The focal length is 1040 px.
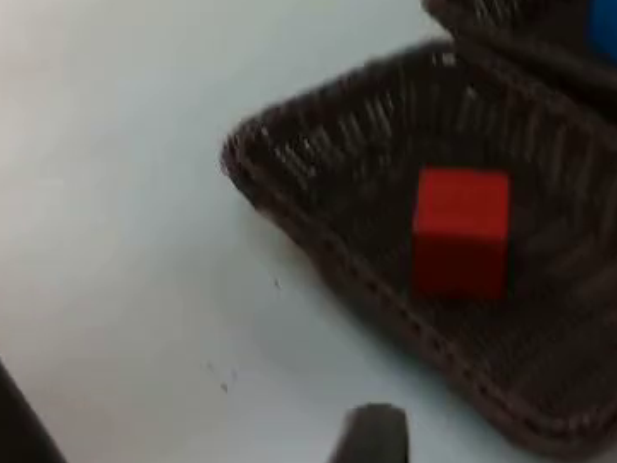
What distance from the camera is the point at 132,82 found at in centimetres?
75.7

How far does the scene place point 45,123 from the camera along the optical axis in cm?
72.4

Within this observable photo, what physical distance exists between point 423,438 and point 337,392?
0.169 ft

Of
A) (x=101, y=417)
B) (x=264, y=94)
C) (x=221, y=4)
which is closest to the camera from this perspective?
(x=101, y=417)

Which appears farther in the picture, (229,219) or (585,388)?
(229,219)

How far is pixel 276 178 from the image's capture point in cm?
61.4

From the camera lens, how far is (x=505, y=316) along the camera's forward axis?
0.546 m

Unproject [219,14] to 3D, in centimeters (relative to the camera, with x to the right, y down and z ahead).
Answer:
(-7.0, -17.1, 82.1)

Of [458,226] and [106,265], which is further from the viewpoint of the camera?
[106,265]

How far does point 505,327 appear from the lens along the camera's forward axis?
0.539 meters

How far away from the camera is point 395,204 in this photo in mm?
617

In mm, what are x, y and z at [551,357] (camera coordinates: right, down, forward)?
(123, 64, 522)

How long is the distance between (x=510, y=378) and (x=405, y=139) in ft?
0.648

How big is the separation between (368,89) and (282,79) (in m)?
0.128

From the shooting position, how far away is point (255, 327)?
1.871ft

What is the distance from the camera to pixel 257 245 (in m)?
0.620

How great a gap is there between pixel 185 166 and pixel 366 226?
0.142 meters

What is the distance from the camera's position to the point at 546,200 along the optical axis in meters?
0.610

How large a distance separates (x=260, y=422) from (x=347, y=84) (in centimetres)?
21.7

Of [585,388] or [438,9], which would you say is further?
[438,9]

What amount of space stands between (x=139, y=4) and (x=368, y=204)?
324mm

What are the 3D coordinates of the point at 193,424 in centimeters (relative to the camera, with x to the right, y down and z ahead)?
(-5.6, 9.5, 52.5)

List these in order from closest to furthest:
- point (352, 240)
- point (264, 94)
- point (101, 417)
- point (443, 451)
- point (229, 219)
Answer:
point (443, 451), point (101, 417), point (352, 240), point (229, 219), point (264, 94)
